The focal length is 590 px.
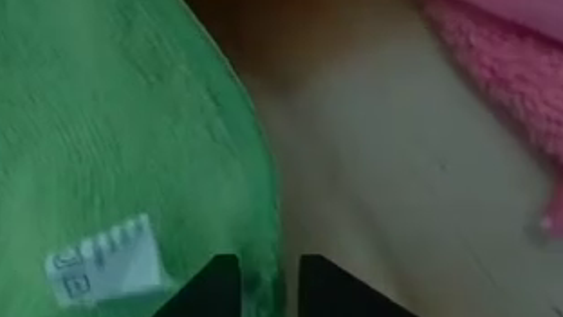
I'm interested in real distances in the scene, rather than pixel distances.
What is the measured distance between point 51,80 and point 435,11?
83 mm

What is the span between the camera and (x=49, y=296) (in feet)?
0.397

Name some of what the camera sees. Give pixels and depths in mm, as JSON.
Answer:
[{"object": "white tag", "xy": [101, 262], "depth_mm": 115}]

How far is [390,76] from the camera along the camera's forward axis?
0.133m

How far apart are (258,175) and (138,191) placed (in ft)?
0.084

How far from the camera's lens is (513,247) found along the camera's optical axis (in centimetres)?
11.9

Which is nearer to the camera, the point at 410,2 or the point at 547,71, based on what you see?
the point at 547,71

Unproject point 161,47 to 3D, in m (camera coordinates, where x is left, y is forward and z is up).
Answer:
(0.024, 0.116, 0.022)

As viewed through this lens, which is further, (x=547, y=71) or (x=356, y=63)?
(x=356, y=63)

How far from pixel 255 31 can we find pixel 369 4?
0.090 ft

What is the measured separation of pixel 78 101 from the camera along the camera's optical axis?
0.122 meters

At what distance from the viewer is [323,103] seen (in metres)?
0.136

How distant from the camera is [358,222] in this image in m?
0.128

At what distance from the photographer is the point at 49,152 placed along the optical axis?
0.124 m

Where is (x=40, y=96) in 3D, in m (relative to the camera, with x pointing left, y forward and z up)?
(0.053, 0.125, 0.014)

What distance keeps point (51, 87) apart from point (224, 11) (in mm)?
48

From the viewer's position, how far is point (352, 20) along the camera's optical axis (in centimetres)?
13.8
